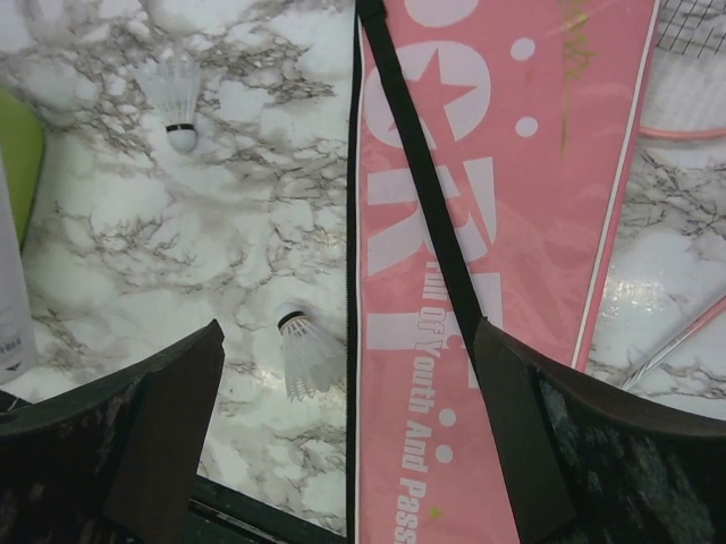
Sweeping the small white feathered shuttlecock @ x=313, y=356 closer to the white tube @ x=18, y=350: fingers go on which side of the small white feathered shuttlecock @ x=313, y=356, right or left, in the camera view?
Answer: right
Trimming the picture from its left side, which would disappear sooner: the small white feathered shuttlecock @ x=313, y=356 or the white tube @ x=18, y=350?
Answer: the white tube
